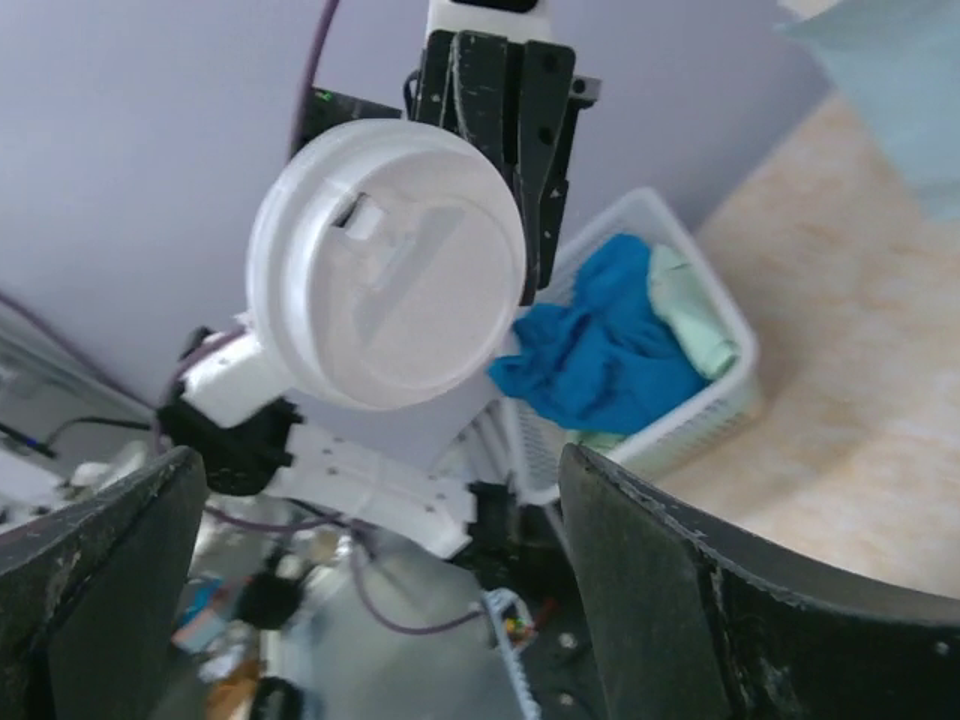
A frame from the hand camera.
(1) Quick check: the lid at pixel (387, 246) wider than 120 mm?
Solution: No.
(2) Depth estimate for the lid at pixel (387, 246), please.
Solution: 7.1 in.
